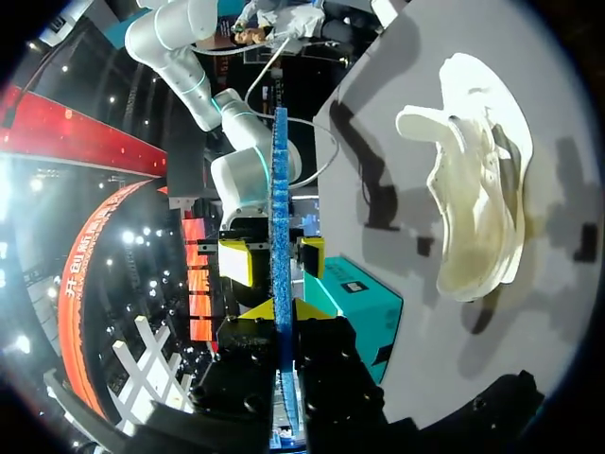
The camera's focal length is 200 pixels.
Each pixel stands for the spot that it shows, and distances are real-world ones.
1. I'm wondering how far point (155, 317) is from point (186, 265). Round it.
1.9 m.
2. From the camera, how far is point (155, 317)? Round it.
4.0 m.
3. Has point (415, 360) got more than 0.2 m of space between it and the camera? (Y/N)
Y.
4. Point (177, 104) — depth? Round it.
2.2 m.
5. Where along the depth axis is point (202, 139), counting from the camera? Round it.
2.3 m.
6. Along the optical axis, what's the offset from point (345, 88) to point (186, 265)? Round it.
4.7 m.
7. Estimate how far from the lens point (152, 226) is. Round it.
4.3 m.
